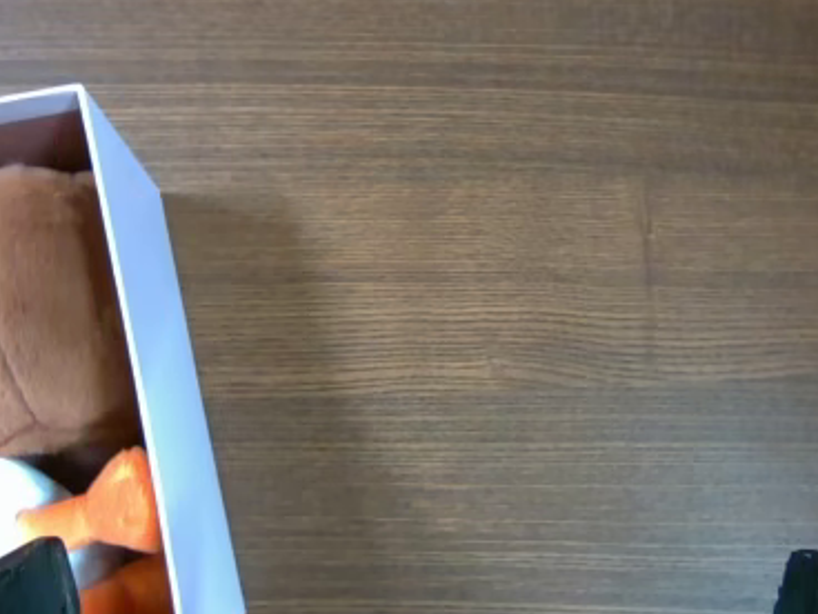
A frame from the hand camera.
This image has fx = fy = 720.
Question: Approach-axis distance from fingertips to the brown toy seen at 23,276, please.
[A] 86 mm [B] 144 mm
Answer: [B]

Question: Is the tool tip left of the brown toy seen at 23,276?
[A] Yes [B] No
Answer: [B]

